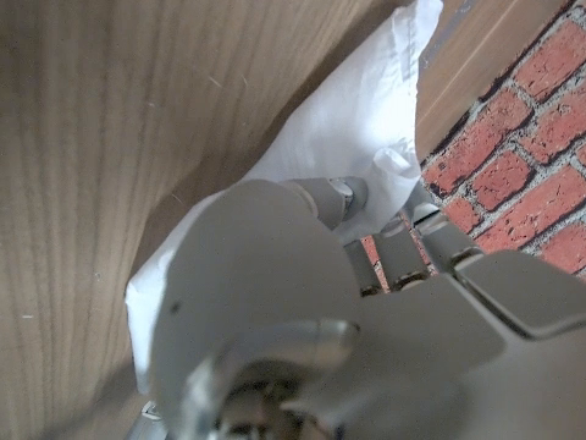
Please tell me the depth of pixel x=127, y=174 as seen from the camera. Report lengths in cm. 13.4cm
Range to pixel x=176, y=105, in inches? 4.9in
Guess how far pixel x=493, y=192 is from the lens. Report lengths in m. 0.419m
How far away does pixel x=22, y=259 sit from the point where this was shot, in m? 0.136m
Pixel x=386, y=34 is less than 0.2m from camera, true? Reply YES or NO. YES
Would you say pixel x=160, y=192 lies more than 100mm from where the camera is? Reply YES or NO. YES
